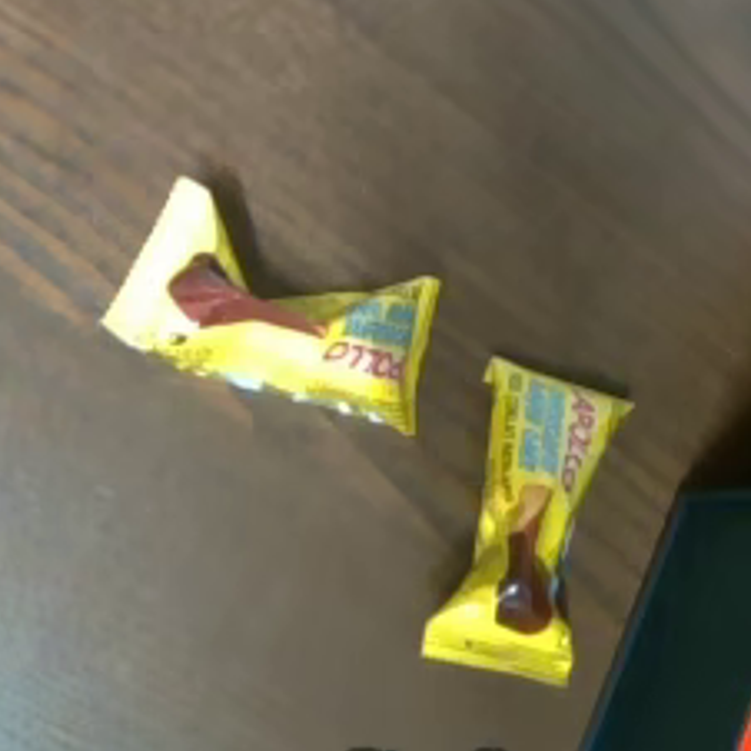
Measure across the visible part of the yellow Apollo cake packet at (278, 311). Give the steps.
Real span ≈ 9.4 cm
Opposite edges: (142, 256), (416, 368)
Apparent span = √((416 − 142)² + (368 − 256)²) = 296 px
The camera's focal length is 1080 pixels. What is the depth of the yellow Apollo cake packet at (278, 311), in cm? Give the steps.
Depth = focal length × real span ÷ apparent span = 1080 × 9.4 ÷ 296 = 34.3 cm
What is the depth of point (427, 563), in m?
0.376
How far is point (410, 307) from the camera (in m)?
0.357
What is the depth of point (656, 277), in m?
0.415
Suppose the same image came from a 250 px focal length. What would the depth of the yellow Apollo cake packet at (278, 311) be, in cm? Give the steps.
Depth = focal length × real span ÷ apparent span = 250 × 9.4 ÷ 296 = 7.9 cm
